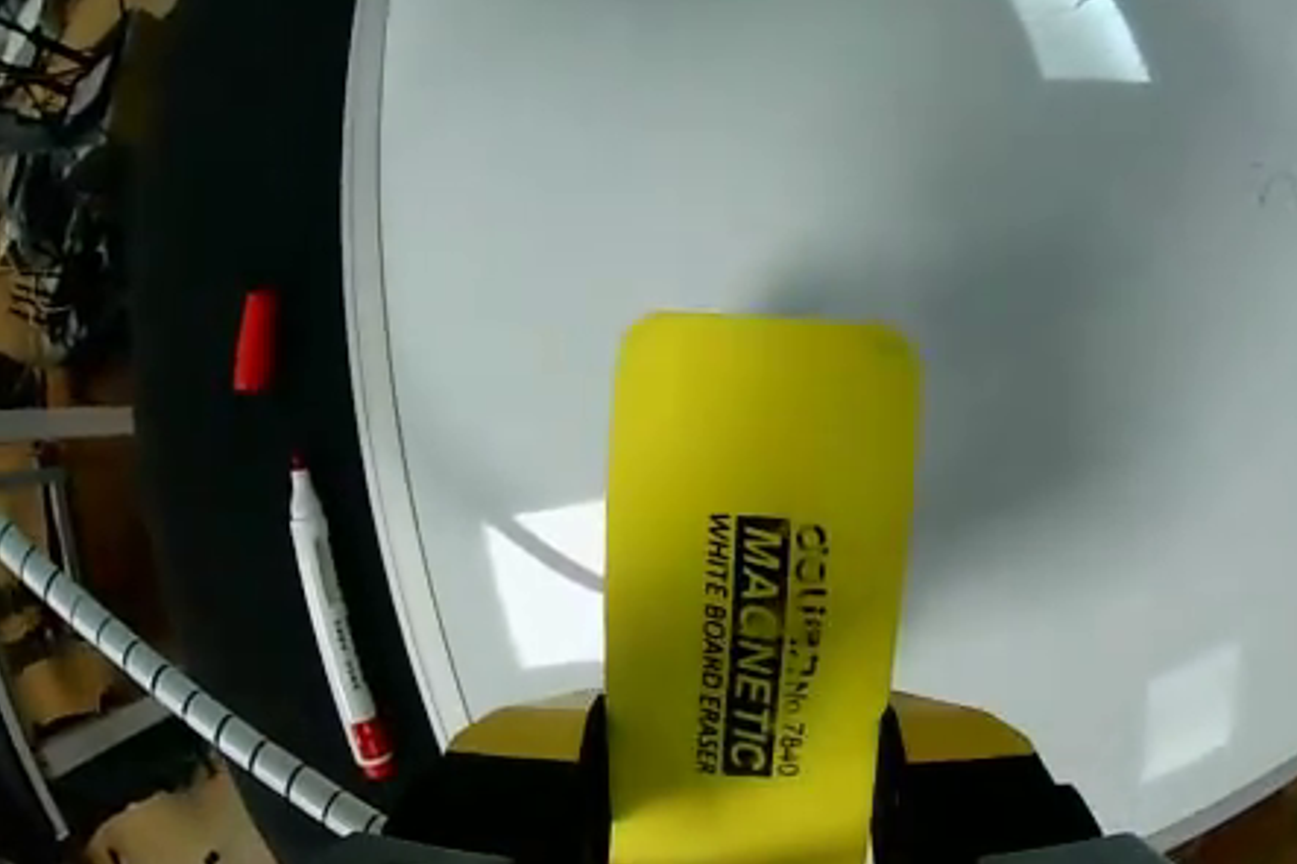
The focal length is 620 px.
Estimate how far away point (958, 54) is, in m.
0.169
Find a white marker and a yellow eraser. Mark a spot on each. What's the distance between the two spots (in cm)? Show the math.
White marker: pixel (352, 695), depth ≈ 18.2 cm
Yellow eraser: pixel (762, 440), depth ≈ 8.8 cm
Gap across the image ≈ 17.7 cm
Depth gap = 18.2 − 8.8 = 9.4 cm
Total distance = √(gap across the image² + depth gap²) = √(17.7² + 9.4²) = 20.0 cm
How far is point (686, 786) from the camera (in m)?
0.085
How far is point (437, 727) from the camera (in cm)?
18.7
